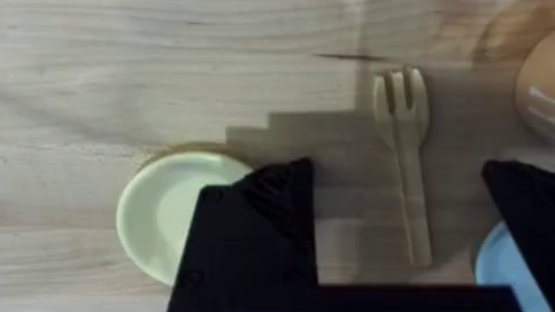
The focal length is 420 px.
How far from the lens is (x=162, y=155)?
0.203 metres

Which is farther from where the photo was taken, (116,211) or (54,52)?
(116,211)

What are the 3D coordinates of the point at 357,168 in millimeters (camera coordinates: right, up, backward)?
(40, -6, -207)

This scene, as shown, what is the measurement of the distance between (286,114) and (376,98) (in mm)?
42

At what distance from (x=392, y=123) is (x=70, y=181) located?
0.513ft

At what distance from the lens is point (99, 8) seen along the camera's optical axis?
0.571 feet

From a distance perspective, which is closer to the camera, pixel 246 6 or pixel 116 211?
pixel 246 6

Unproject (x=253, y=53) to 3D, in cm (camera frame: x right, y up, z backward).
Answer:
(-1.0, 4.5, -18.2)

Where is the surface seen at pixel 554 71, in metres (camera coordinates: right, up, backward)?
(0.111, 0.034, -0.160)

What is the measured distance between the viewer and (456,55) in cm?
18.4

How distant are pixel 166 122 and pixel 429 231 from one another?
0.148m

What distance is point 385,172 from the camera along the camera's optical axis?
0.209 meters

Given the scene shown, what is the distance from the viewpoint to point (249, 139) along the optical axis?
20.0 centimetres

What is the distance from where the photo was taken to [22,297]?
0.780 feet

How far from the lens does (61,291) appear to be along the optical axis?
23.7 cm

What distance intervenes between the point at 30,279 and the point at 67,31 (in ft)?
0.447

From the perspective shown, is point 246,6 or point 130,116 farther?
point 130,116

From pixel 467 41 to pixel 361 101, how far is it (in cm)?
5.4

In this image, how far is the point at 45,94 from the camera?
0.189 meters

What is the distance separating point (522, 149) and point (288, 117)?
0.393ft

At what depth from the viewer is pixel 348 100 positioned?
7.56 inches
